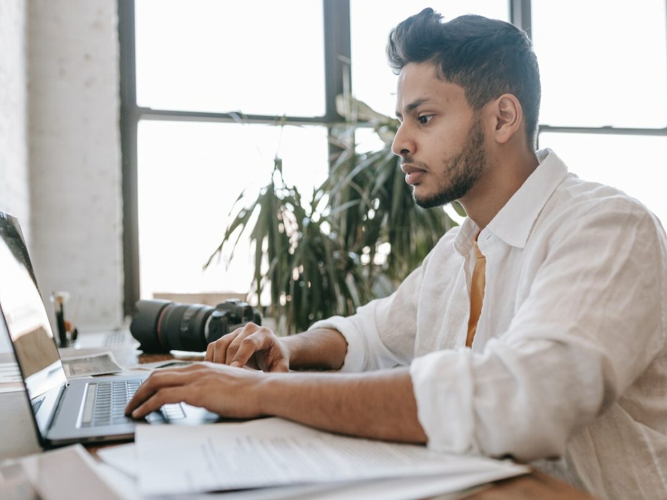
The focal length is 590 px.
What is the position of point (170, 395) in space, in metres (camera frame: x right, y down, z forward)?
(-0.19, 0.17, 0.70)

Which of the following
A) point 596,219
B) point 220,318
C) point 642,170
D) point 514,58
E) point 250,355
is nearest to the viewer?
point 596,219

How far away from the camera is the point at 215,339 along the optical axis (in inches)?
56.2

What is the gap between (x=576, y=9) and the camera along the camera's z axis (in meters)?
3.79

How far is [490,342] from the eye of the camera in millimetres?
635

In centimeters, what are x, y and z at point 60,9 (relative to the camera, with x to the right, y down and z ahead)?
(-130, -114, 283)

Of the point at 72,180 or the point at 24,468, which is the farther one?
the point at 72,180

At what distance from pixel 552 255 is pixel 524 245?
0.21 m

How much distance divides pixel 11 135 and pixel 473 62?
1.91 meters

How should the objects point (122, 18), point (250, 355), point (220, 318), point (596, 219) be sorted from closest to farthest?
1. point (596, 219)
2. point (250, 355)
3. point (220, 318)
4. point (122, 18)

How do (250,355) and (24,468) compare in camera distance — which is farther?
(250,355)

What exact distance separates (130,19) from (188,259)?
4.22ft

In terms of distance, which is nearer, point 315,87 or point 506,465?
point 506,465

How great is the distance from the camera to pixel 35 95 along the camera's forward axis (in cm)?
279

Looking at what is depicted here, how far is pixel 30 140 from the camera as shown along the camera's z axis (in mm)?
2776

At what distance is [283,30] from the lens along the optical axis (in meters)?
3.34

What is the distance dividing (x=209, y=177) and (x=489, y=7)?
2058mm

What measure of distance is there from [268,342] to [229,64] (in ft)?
8.18

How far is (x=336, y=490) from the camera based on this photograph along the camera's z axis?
19.2 inches

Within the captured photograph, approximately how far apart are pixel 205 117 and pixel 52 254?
1.04 meters

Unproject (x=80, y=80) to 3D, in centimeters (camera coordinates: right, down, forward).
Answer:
(-121, -81, 285)

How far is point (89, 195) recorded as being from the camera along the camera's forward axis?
9.35ft

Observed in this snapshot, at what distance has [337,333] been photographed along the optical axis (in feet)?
4.35
